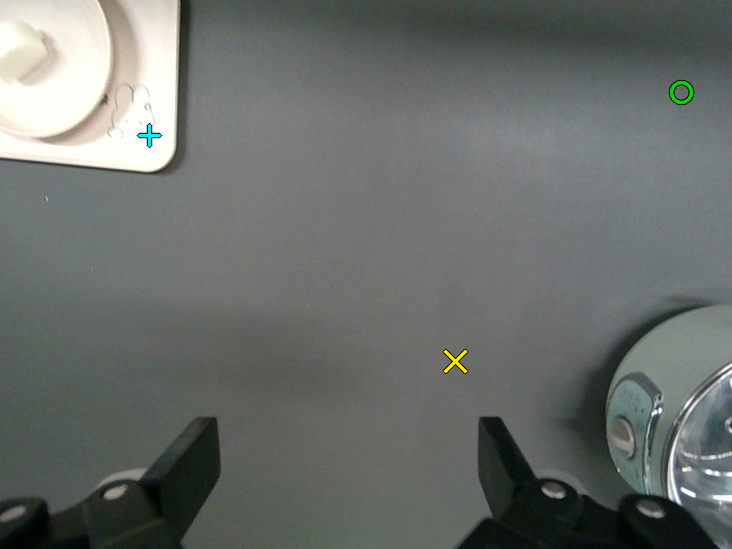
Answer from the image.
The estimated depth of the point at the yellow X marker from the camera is 0.53 meters.
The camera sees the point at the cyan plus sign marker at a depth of 0.52 meters.
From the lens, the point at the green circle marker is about 0.47 meters away.
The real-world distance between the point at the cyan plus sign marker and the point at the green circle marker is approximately 0.60 meters.
